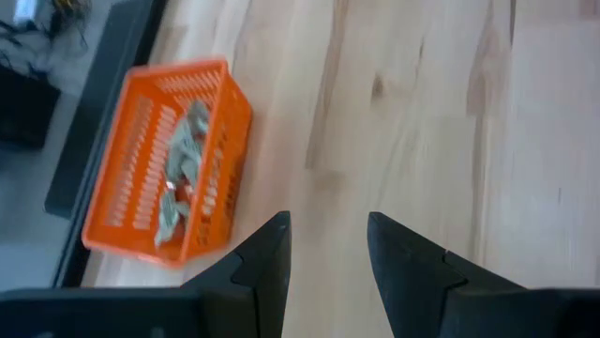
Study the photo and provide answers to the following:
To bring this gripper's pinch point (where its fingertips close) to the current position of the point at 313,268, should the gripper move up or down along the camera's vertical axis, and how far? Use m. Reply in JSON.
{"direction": "down", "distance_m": 0.049}

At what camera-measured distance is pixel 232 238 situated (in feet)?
0.815

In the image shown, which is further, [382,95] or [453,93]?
[382,95]

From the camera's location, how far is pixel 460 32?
0.211 m

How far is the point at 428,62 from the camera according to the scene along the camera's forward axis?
0.215 metres

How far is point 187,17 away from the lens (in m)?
0.344

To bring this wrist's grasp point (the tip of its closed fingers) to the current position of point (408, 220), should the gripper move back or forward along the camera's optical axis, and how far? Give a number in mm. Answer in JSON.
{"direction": "forward", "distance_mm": 87}

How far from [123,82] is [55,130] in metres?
2.213

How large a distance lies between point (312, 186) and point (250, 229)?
0.062 meters

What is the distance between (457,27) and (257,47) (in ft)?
0.561

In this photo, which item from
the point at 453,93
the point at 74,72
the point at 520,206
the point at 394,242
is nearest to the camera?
the point at 394,242

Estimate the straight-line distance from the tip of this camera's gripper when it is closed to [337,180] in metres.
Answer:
0.115

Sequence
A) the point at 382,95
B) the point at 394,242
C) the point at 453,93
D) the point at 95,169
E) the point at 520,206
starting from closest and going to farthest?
1. the point at 394,242
2. the point at 520,206
3. the point at 453,93
4. the point at 382,95
5. the point at 95,169

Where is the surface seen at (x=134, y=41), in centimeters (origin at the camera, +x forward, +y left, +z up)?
(34.8, 19.4, 15.0)

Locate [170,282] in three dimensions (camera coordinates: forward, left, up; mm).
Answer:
(264, 116, -96)

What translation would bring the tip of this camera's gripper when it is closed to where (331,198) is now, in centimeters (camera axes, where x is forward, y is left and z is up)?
(11.2, -1.1, 0.0)

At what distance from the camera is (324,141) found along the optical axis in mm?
235

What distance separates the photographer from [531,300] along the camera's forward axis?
0.130 feet

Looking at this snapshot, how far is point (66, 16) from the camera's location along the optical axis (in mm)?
2302

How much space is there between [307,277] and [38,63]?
120.47 inches

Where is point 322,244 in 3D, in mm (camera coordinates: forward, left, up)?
(216, -14, -52)

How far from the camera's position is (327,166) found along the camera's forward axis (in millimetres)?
229

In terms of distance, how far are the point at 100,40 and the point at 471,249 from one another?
99.51 inches

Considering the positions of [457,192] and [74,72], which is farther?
[74,72]

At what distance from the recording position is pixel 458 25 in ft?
0.698

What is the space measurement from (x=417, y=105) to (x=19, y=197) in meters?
2.657

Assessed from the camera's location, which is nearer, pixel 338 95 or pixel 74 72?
pixel 338 95
